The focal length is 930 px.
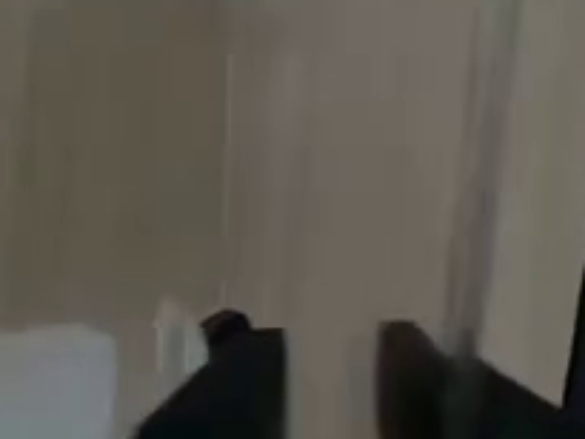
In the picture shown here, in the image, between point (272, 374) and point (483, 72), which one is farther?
point (483, 72)

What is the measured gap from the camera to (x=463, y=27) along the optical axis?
0.171m

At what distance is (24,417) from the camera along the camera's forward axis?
168 mm

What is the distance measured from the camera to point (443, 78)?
172 mm

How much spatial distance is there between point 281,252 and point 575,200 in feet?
0.195

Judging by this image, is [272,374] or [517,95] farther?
[517,95]

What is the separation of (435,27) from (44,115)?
2.83 inches

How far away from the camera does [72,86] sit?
0.159 meters

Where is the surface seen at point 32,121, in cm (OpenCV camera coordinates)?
(-4.5, -1.7, 15.9)

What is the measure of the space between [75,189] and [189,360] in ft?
0.127

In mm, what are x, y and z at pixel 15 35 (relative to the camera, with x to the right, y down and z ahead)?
(-47, -31, 155)

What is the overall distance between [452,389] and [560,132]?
10.5 cm

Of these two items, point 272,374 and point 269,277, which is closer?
point 272,374

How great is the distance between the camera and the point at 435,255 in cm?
17.9

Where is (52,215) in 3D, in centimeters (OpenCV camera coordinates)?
(-4.3, -0.1, 16.2)

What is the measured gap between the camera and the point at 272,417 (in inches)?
3.23

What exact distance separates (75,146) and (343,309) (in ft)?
0.192

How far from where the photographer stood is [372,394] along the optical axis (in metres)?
0.183

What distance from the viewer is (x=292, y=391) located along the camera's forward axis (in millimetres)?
178

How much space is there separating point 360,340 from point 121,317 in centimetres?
4.6

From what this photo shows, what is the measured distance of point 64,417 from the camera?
17.0 cm
